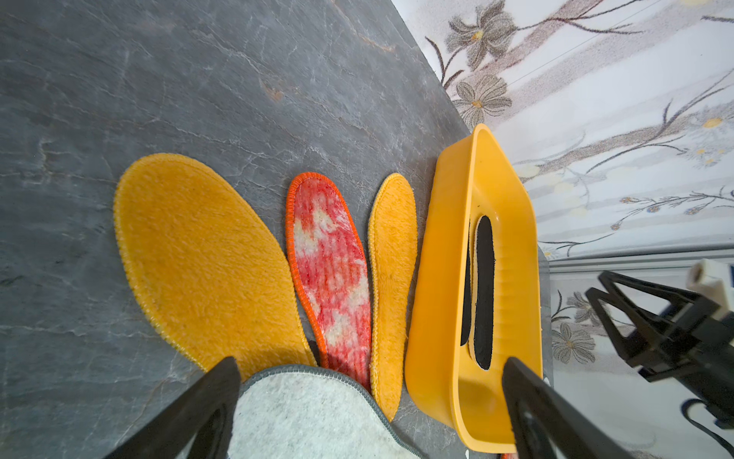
Operator: If you reflected this image in a mirror held along its bottom edge, would the reflection show the orange-yellow insole at [205, 263] to the left or right of the red speckled insole at [327, 260]?
Robot: left
Operator: With col = 1 - int(2 * x / width), which index would the orange-yellow insole at [205, 263] get, column 0 or column 1?
Robot: column 1
